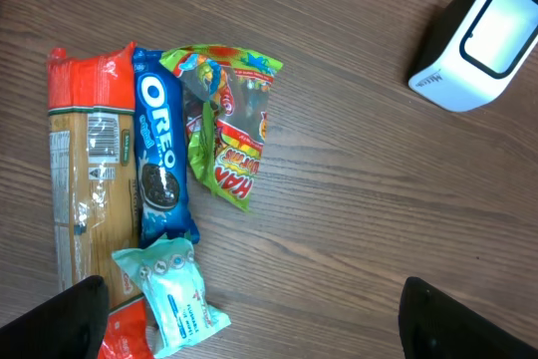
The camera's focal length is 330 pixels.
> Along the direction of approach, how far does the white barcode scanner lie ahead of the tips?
0.306 m.
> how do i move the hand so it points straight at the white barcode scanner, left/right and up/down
Right: 0.253 m; up: 0.061 m.
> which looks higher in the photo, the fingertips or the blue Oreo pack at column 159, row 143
The blue Oreo pack at column 159, row 143.
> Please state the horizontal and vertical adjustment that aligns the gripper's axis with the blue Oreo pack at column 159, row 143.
Left: 0.085 m; down: 0.031 m.
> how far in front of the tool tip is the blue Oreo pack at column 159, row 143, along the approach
0.218 m.
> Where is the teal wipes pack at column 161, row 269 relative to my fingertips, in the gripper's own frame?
Left: 0.080 m; down: 0.131 m; forward: 0.158 m.
